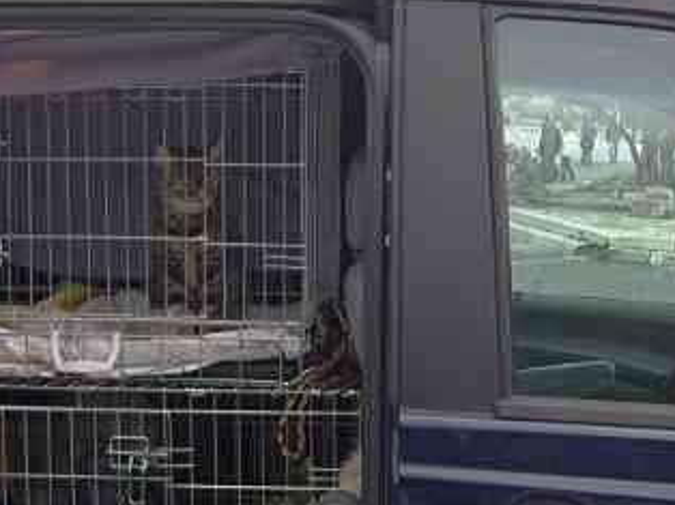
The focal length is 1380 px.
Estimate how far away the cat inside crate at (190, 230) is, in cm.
314.3
